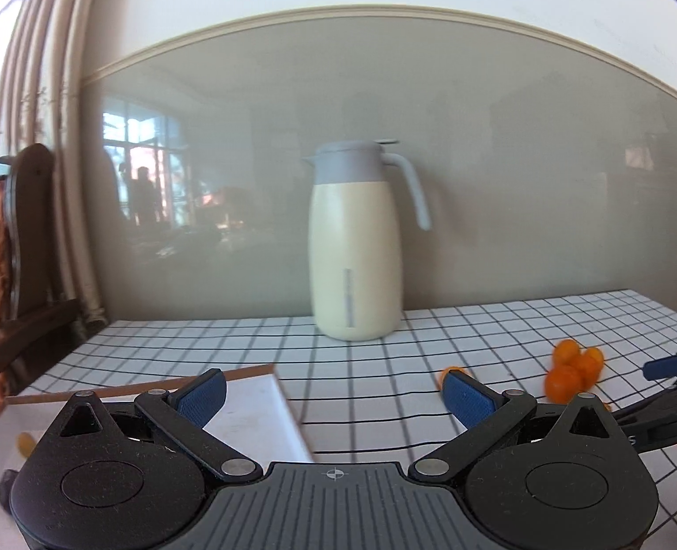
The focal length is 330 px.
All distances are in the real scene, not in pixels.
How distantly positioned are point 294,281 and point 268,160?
0.720ft

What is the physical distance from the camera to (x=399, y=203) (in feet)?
1.80

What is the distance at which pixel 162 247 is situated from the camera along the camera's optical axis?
0.58 metres

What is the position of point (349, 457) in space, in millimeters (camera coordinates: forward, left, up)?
(242, -9, -149)

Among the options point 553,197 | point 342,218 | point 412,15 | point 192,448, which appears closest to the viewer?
point 192,448

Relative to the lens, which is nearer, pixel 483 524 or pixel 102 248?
pixel 483 524

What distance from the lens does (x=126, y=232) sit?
57.0 centimetres

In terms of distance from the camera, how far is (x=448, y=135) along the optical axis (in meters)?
0.52

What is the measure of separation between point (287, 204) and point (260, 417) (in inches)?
14.58

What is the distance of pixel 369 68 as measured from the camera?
0.50m

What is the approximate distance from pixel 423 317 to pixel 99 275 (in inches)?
26.38

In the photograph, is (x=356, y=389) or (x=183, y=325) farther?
(x=183, y=325)

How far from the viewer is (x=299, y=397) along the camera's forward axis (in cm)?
33.3

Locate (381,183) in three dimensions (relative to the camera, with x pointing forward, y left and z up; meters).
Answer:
(0.429, -0.058, 0.123)

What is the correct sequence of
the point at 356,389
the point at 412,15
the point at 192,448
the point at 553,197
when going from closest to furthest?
the point at 192,448
the point at 356,389
the point at 412,15
the point at 553,197

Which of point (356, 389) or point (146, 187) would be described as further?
point (146, 187)

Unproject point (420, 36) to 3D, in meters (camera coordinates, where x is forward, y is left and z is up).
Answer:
(0.479, -0.150, 0.442)

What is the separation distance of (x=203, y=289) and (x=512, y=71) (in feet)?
2.41

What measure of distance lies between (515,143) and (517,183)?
0.249 ft

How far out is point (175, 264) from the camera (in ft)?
1.91

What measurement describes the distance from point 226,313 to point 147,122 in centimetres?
41.7

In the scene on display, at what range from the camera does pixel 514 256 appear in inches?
22.28

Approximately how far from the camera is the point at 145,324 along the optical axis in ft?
1.81
